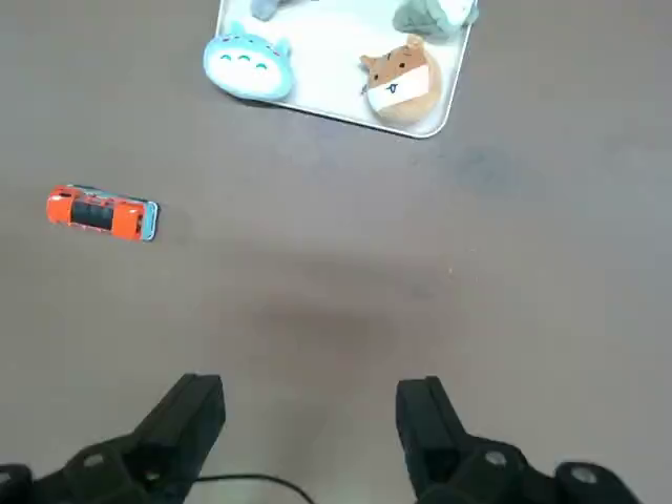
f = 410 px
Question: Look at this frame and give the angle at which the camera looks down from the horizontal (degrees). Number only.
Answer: 80

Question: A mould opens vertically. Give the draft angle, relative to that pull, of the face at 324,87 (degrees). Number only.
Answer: 90

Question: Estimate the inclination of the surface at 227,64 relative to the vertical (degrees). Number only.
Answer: 71

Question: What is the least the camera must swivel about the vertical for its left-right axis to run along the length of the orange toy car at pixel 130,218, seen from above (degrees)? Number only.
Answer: 15

